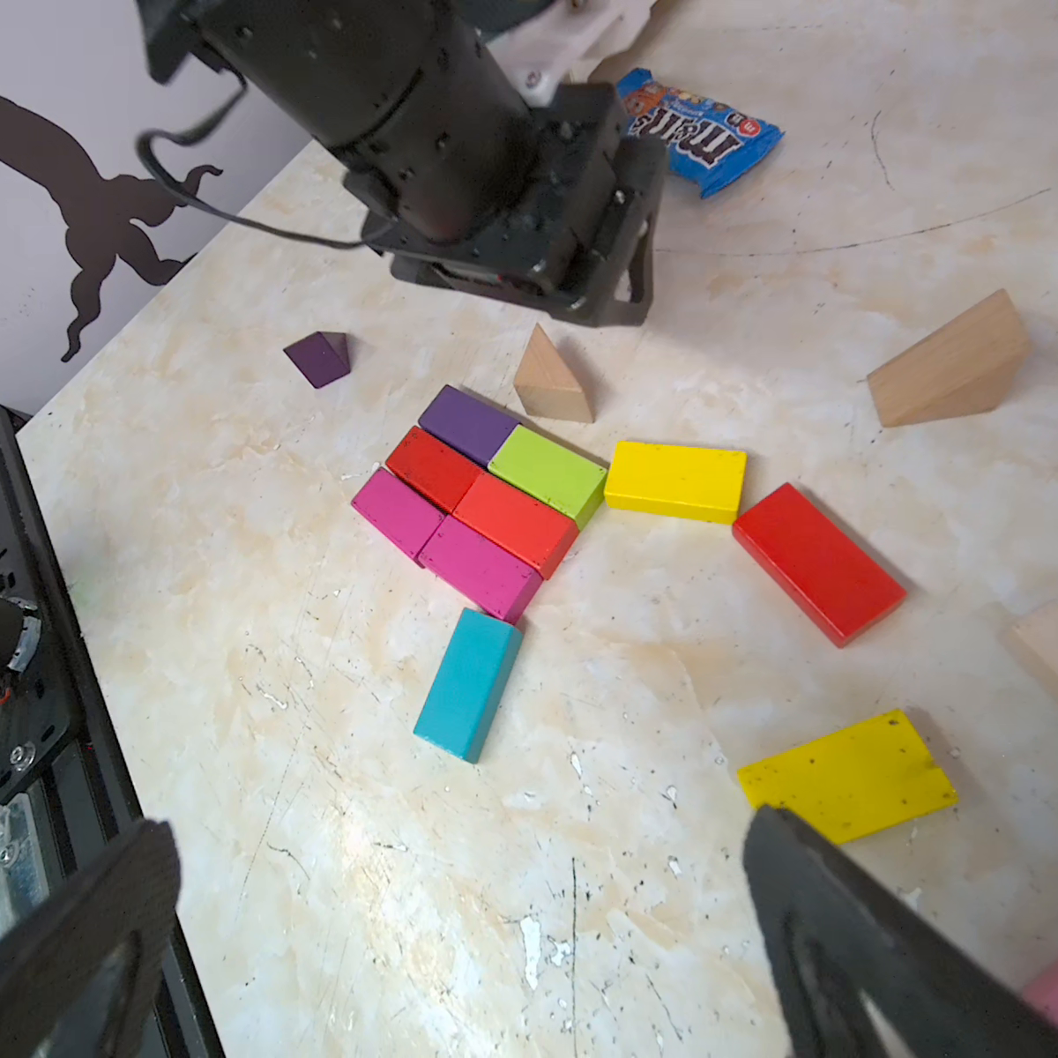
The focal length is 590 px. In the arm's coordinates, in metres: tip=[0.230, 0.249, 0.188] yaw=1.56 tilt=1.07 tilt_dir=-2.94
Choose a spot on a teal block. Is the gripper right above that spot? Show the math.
Teal block: at (458, 711)
Spot straight below the gripper: (622, 887)
Gap right in the picture ≈ -0.063 m
Gap up in the picture ≈ 0.065 m
Picture right, in the arm's axes = (cos(yaw), sin(yaw)) = (cos(1.56), sin(1.56)) = (0.011, 1.000)
Picture up, in the arm's axes = (-sin(yaw), cos(yaw)) = (-1.000, 0.011)
Move = gap right × picture right + gap up × picture up = -0.063 × (0.011, 1.000) + 0.065 × (-1.000, 0.011) = (-0.066, -0.062) m
New position = tip + move = (0.230, 0.249) + (-0.066, -0.062) = (0.164, 0.187) m
Distance to move = √((-0.066)² + (-0.062)²) = 0.091 m
Lined up (within 0.02 m)? 0.091 ≥ 0.02, so no
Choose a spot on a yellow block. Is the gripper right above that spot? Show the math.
Yellow block: at (864, 780)
Spot straight below the gripper: (622, 887)
Gap right in the picture ≈ 0.090 m
Gap up in the picture ≈ 0.029 m
Picture right, in the arm's axes = (cos(yaw), sin(yaw)) = (cos(1.56), sin(1.56)) = (0.011, 1.000)
Picture up, in the arm's axes = (-sin(yaw), cos(yaw)) = (-1.000, 0.011)
Move = gap right × picture right + gap up × picture up = 0.090 × (0.011, 1.000) + 0.029 × (-1.000, 0.011) = (-0.028, 0.090) m
New position = tip + move = (0.230, 0.249) + (-0.028, 0.090) = (0.202, 0.339) m
Distance to move = √((-0.028)² + 0.090²) = 0.094 m
Lined up (within 0.02 m)? 0.094 ≥ 0.02, so no
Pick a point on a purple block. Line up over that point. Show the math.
Purple block: at (458, 420)
Spot straight below the gripper: (622, 887)
Gap right in the picture ≈ -0.061 m
Gap up in the picture ≈ 0.220 m
Picture right, in the arm's axes = (cos(yaw), sin(yaw)) = (cos(1.56), sin(1.56)) = (0.011, 1.000)
Picture up, in the arm's axes = (-sin(yaw), cos(yaw)) = (-1.000, 0.011)
Move = gap right × picture right + gap up × picture up = -0.061 × (0.011, 1.000) + 0.220 × (-1.000, 0.011) = (-0.221, -0.059) m
New position = tip + move = (0.230, 0.249) + (-0.221, -0.059) = (0.009, 0.190) m
Distance to move = √((-0.221)² + (-0.059)²) = 0.229 m
Already lined up (within 0.02 m)? 0.229 ≥ 0.02, so no
